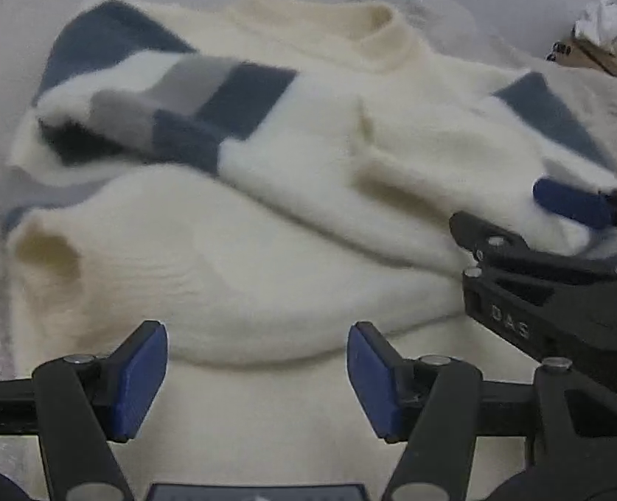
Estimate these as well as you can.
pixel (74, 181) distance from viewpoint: 10 in.
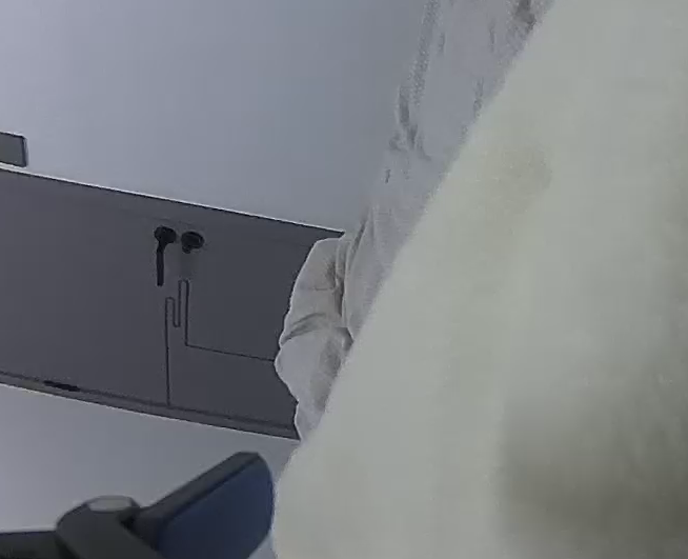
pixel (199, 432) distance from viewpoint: 89 in.
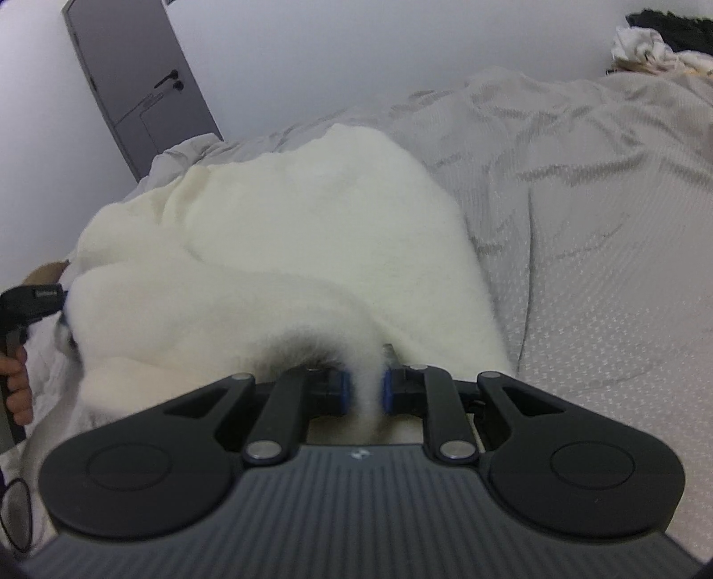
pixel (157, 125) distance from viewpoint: 58 in.
